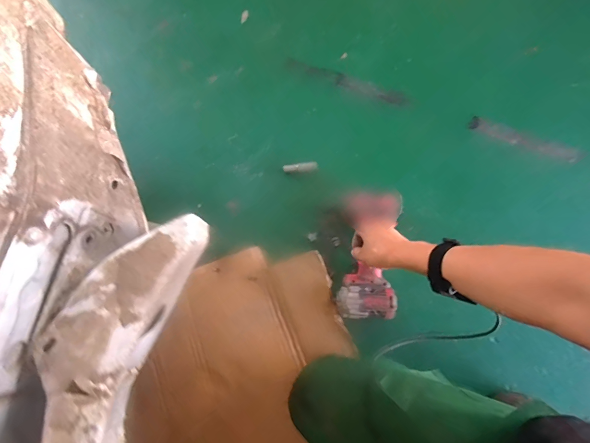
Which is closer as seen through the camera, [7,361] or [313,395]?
[7,361]

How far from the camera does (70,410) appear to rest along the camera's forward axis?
0.250 metres

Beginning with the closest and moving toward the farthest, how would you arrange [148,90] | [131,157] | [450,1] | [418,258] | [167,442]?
1. [418,258]
2. [167,442]
3. [131,157]
4. [148,90]
5. [450,1]

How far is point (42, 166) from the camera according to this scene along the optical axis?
25.6cm

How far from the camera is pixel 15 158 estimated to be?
8.95 inches

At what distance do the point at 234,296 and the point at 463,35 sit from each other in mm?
1040

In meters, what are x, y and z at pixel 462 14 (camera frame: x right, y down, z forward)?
(0.505, -0.625, 1.044)

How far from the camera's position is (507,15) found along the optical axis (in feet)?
3.375

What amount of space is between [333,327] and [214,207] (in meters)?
0.406

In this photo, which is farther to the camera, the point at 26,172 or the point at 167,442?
the point at 167,442

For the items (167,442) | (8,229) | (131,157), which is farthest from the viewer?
(131,157)

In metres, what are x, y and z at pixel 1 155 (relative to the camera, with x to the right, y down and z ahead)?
(-0.185, -0.041, 0.217)

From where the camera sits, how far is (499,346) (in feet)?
2.302

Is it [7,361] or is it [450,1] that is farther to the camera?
[450,1]

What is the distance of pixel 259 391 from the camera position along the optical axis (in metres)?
0.701

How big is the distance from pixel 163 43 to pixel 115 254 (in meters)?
0.897

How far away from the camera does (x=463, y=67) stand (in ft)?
3.662

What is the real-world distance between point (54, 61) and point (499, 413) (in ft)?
2.103

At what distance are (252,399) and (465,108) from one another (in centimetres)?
109.9

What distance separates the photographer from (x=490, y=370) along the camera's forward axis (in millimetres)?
696

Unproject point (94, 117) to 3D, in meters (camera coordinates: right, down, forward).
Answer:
(-0.202, -0.105, 0.348)

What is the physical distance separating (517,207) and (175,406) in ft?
2.960

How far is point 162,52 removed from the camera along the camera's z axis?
964mm
